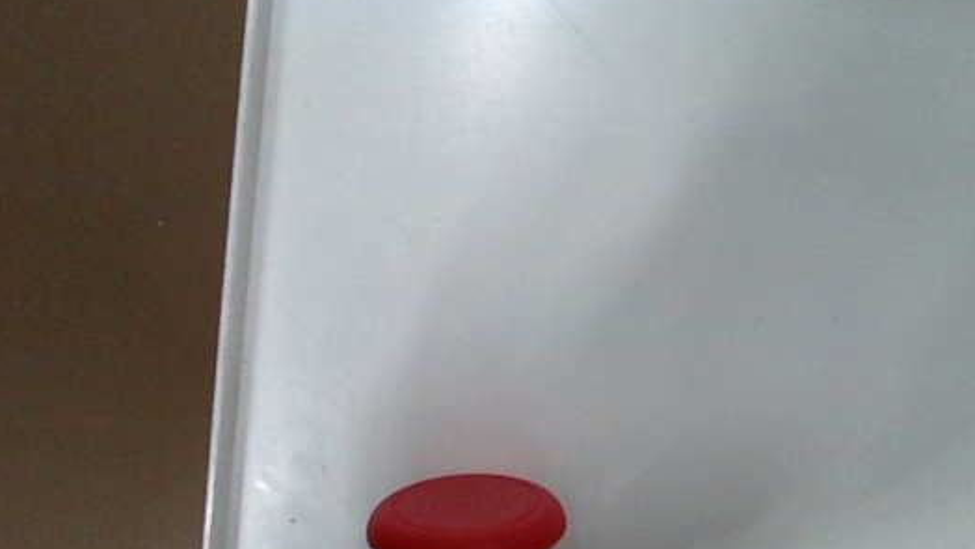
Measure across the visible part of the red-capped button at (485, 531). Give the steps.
Physical size ≈ 3.9 cm
Edges: (367, 531), (562, 531)
Size in pixels = 562 - 367 = 195 px
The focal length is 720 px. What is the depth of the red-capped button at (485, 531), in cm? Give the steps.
Distance from the camera = focal length · physical size / size in pixels = 720 · 3.9 / 195 = 14.4 cm
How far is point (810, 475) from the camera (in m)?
0.183
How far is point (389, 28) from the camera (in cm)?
17.2
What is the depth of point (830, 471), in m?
0.183
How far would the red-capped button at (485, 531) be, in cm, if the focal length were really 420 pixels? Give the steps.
Distance from the camera = focal length · physical size / size in pixels = 420 · 3.9 / 195 = 8.4 cm
